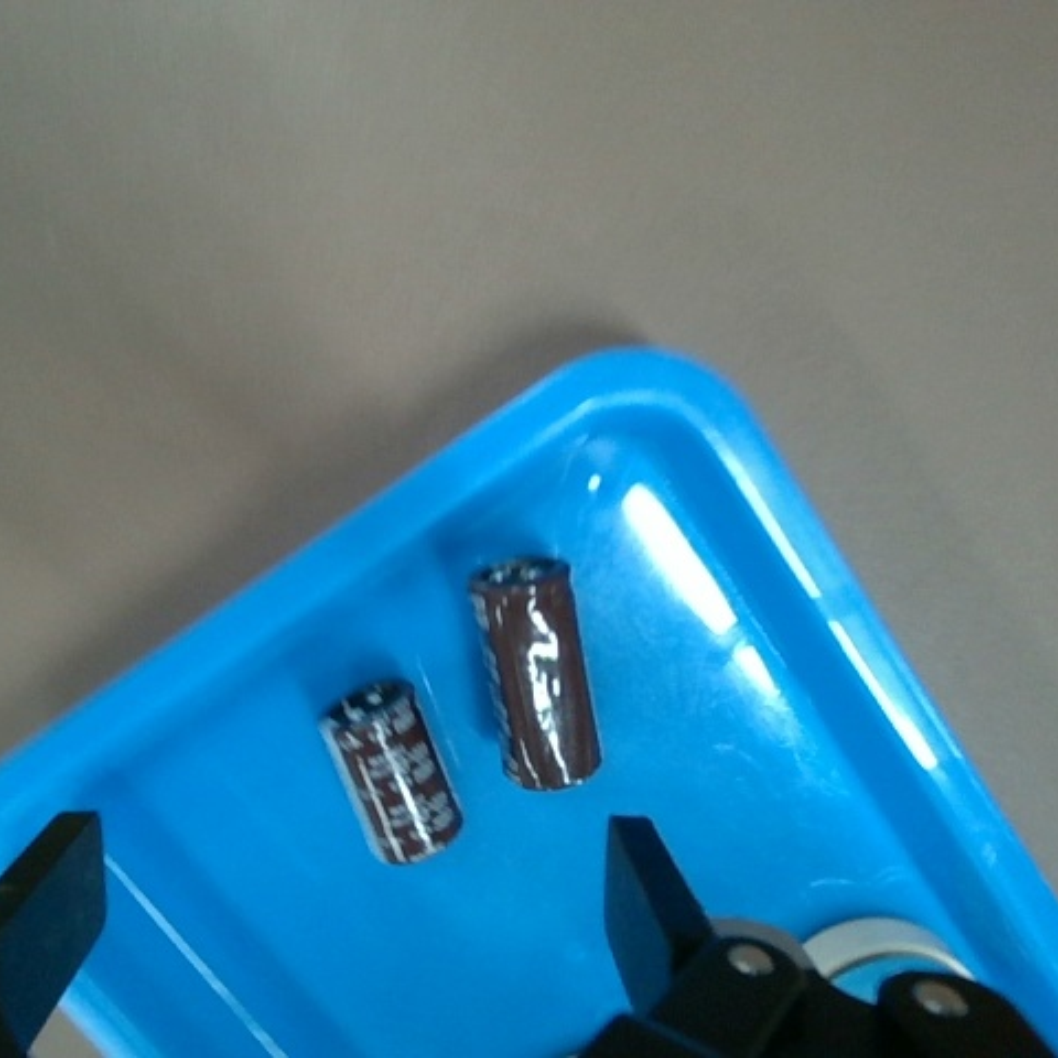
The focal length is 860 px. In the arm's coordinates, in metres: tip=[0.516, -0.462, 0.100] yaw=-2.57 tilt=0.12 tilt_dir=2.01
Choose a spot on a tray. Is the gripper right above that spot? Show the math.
Tray: at (814, 799)
Going straight down, the gripper lands at: (375, 708)
Offset right in the picture: about 0.137 m
Offset up in the picture: about -0.043 m
Picture right, in the arm's axes = (cos(yaw), sin(yaw)) = (cos(-2.57), sin(-2.57)) = (-0.841, -0.541)
Picture up, in the arm's axes = (-sin(yaw), cos(yaw)) = (0.541, -0.841)
Move = offset right * picture right + offset up * picture up = 0.137 * (-0.841, -0.541) + (-0.043) * (0.541, -0.841) = (-0.138, -0.038) m
New position = tip + move = (0.516, -0.462) + (-0.138, -0.038) = (0.378, -0.500) m
Distance to move = sqrt((-0.138)^2 + (-0.038)^2) = 0.143 m
Lined up (within 0.02 m)? 0.143 >= 0.02, so no
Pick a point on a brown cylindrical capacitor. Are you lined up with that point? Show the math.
Brown cylindrical capacitor: at (525, 611)
Going straight down, the gripper lands at: (375, 708)
Offset right in the picture: about 0.042 m
Offset up in the picture: about 0.028 m
Picture right, in the arm's axes = (cos(yaw), sin(yaw)) = (cos(-2.57), sin(-2.57)) = (-0.841, -0.541)
Picture up, in the arm's axes = (-sin(yaw), cos(yaw)) = (0.541, -0.841)
Move = offset right * picture right + offset up * picture up = 0.042 * (-0.841, -0.541) + 0.028 * (0.541, -0.841) = (-0.020, -0.046) m
New position = tip + move = (0.516, -0.462) + (-0.020, -0.046) = (0.496, -0.508) m
Distance to move = sqrt((-0.020)^2 + (-0.046)^2) = 0.050 m
Lined up (within 0.02 m)? 0.050 >= 0.02, so no
